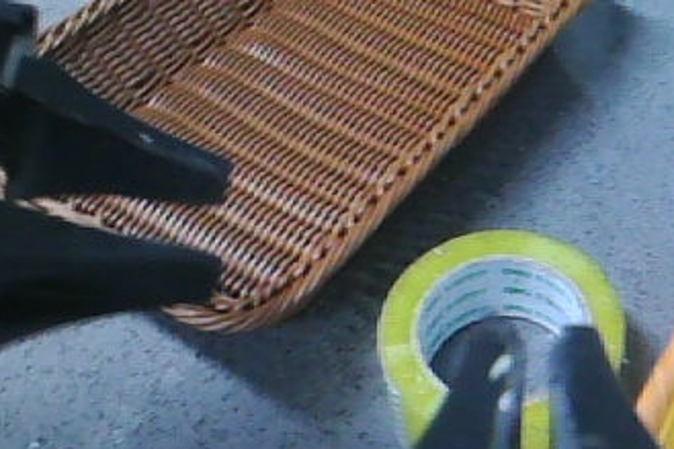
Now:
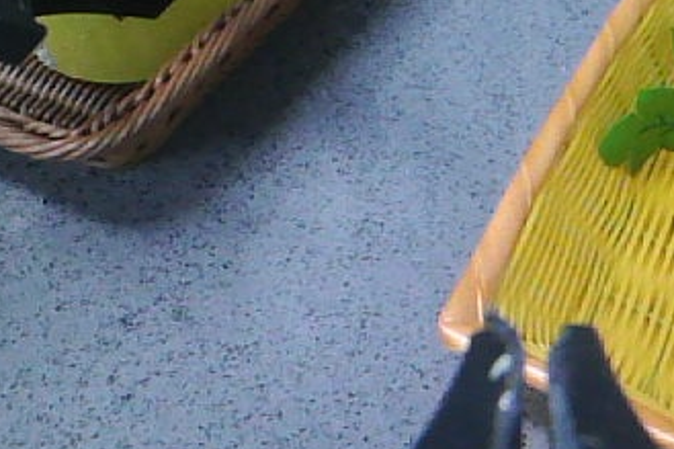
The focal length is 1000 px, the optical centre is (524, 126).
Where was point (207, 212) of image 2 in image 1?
[346, 377]
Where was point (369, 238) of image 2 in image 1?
hidden
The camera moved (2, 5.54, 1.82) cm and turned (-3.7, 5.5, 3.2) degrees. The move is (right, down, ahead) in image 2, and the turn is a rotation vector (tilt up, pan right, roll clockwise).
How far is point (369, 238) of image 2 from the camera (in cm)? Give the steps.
Match in image 1: hidden, so can't triangulate
Depth by eye: about 45.7 cm
